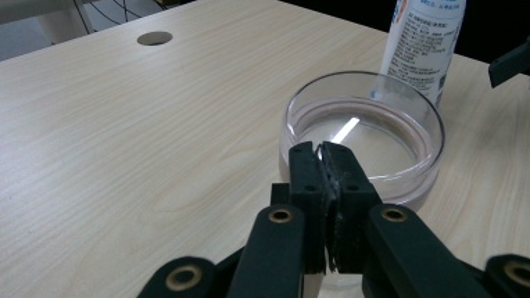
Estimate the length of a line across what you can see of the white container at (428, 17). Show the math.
Real size: about 4.9 cm
Edge pixels: (391, 25), (454, 43)
Size in the image = sqrt((454 - 391)^2 + (43 - 25)^2) = 66 px
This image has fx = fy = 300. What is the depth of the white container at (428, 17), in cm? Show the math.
Depth = focal length * real size / size in the image = 300 * 4.9 / 66 = 22.3 cm
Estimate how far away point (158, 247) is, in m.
0.201
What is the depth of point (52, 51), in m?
0.391
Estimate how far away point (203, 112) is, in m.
0.312
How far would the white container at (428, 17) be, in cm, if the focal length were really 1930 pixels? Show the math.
Depth = focal length * real size / size in the image = 1930 * 4.9 / 66 = 143.3 cm
